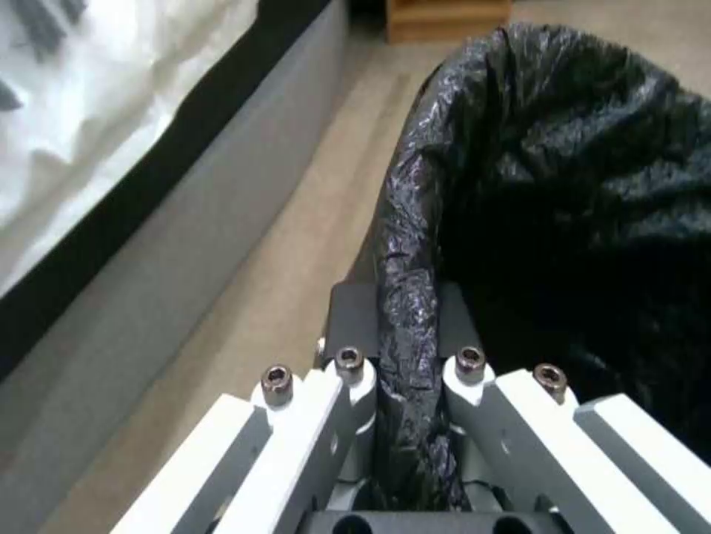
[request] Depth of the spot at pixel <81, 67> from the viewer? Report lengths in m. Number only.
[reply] 0.323
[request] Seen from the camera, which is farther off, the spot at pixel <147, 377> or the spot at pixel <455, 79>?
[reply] spot at pixel <147, 377>
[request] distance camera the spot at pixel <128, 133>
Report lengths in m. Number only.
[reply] 0.378
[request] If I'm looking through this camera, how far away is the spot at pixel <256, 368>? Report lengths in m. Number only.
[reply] 0.561
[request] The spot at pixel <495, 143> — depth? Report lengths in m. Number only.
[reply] 0.150
